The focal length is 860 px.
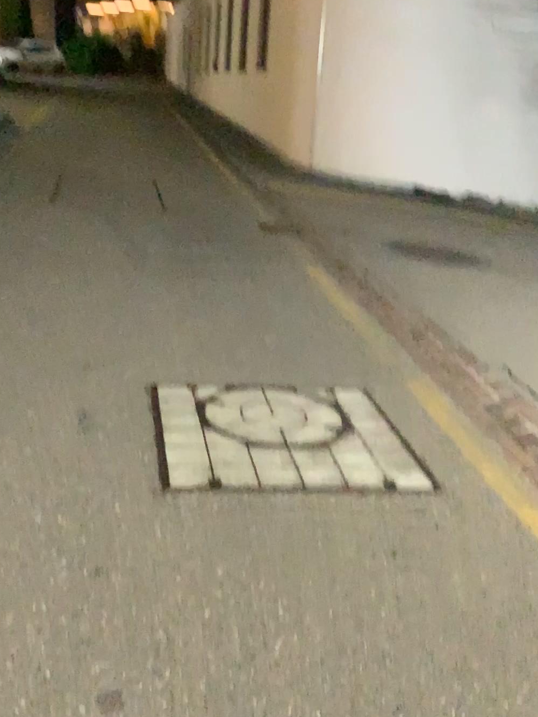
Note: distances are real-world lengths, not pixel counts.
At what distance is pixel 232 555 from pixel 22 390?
5.42 ft

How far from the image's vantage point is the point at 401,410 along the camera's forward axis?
14.0 ft

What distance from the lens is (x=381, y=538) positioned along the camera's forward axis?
3.10 metres

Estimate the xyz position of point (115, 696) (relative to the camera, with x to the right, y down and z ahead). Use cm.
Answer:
(-40, 87, 222)

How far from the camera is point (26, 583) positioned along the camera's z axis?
8.68ft

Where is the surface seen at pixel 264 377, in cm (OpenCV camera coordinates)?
(-2, 10, 454)

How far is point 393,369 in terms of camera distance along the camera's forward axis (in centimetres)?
482

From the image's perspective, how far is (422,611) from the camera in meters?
2.72

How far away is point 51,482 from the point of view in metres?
3.26

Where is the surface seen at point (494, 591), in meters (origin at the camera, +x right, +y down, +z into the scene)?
(0.74, 0.76, 2.87)

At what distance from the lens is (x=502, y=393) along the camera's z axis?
4568 millimetres

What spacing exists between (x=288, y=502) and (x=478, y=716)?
3.80ft

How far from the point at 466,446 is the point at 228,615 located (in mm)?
1701

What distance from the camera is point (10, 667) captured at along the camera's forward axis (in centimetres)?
228

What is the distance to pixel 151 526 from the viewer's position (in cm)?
305
